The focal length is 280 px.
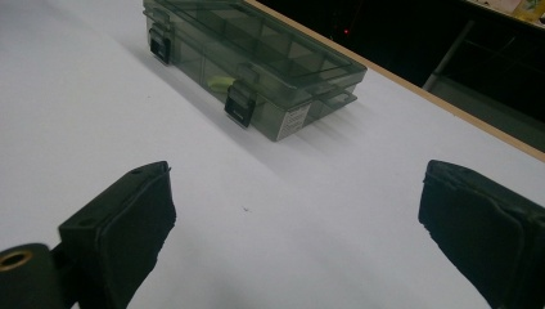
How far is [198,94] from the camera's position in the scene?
25.6 centimetres

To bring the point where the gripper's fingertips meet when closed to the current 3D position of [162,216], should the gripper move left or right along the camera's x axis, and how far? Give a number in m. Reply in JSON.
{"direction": "left", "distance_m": 0.040}

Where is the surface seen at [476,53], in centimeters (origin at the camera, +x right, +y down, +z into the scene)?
(106.2, -52.5, 144.1)

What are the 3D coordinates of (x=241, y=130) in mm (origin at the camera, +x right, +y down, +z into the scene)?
(-26, -20, 232)

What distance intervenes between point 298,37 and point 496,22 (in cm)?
94.2

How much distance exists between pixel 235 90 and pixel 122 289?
17.7 centimetres

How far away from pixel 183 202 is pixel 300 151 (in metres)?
0.105

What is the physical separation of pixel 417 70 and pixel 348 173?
5.384ft

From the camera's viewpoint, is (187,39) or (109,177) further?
(187,39)

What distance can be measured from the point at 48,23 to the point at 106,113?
165 millimetres

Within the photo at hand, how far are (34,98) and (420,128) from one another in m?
0.365

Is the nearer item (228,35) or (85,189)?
(85,189)

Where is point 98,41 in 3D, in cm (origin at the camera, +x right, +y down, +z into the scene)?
(-17.5, -11.4, 28.0)

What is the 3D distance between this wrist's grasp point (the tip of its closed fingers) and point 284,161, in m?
0.104

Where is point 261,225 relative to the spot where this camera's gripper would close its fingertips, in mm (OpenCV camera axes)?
(-15, 36, 55)

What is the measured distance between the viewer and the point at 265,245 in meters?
0.159

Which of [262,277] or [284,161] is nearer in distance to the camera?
[262,277]

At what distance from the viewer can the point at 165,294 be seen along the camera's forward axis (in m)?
0.127

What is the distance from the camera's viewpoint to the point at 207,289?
0.439 ft

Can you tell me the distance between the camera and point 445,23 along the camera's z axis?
142.1cm

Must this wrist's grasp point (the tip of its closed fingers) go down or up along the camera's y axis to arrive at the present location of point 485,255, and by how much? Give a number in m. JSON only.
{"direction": "down", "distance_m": 0.018}

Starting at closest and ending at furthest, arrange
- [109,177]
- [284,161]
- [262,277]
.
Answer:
1. [262,277]
2. [109,177]
3. [284,161]

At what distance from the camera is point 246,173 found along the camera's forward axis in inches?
7.74

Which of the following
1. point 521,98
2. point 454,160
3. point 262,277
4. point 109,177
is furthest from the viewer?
point 521,98

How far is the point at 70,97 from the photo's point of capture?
0.209 meters

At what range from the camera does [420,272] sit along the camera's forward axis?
0.172 m

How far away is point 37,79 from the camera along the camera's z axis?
215mm
